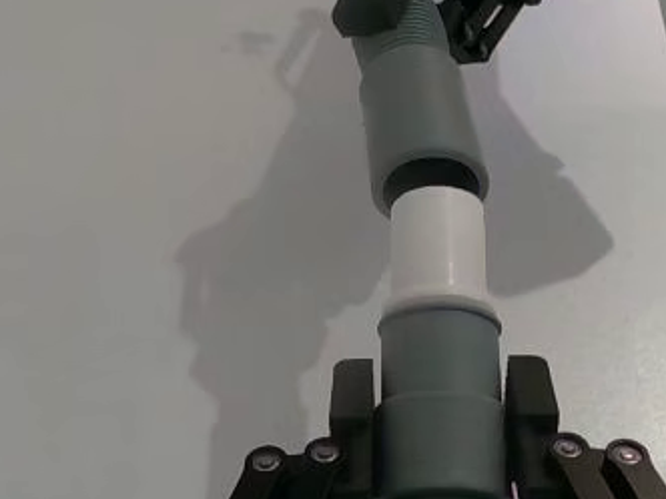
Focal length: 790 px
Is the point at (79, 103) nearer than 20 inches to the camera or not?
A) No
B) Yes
B)
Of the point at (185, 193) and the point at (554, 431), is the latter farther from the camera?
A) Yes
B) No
B)
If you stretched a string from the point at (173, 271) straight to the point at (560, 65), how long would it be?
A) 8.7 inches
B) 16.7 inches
A)
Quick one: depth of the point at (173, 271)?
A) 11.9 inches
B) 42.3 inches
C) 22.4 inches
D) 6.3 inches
A)
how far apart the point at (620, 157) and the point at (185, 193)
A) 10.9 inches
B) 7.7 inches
B)
